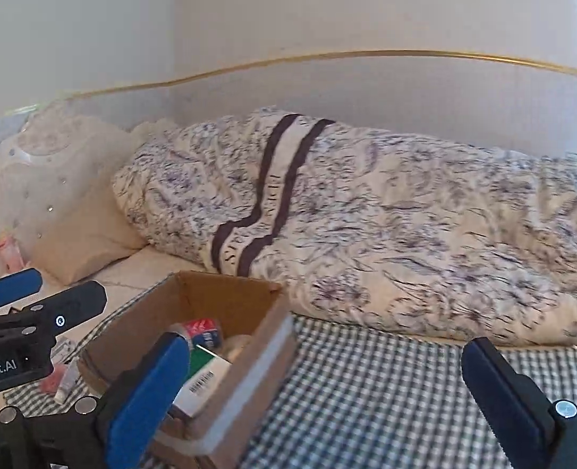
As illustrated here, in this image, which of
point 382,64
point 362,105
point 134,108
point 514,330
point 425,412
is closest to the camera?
point 425,412

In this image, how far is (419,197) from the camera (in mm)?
756

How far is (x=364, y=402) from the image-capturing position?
433 millimetres

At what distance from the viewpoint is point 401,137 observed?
882 mm

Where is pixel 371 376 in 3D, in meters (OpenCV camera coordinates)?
(0.129, 0.228, 0.477)

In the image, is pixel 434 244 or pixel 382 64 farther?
pixel 382 64

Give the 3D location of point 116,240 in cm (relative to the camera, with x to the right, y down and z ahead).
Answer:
(-56.5, 1.8, 96.5)

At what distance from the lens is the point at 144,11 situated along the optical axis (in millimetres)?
1406

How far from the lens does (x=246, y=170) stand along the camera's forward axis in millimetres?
980

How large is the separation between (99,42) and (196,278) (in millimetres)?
1501

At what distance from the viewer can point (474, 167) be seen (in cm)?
71.4

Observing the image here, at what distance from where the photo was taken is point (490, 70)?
0.942m

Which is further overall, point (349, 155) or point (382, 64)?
point (382, 64)

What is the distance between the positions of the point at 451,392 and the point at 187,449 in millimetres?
381

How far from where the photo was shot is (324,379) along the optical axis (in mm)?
490

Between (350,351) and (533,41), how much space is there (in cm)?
124.8

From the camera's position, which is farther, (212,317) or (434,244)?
(434,244)

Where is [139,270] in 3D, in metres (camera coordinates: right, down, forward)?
(-0.443, 0.102, 0.897)

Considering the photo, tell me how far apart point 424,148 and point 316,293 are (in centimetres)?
51.1

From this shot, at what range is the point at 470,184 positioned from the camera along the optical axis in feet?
2.276

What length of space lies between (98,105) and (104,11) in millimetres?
529

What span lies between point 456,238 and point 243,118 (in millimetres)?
785

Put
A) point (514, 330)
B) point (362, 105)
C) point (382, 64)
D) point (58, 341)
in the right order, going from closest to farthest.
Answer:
point (514, 330) < point (58, 341) < point (382, 64) < point (362, 105)
